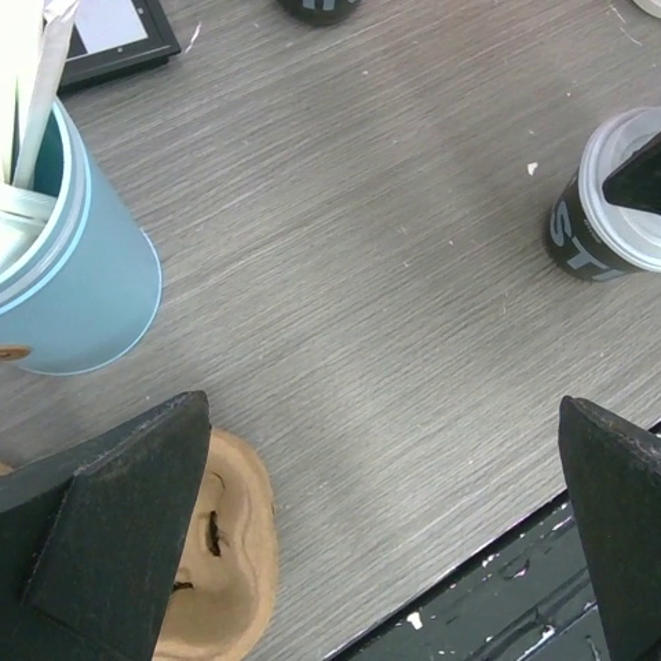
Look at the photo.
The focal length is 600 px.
| TCP approach offset of the round white plastic lid at (657, 244) | 15.0cm |
| the round white plastic lid at (657, 244) left-right relation to gripper | right |
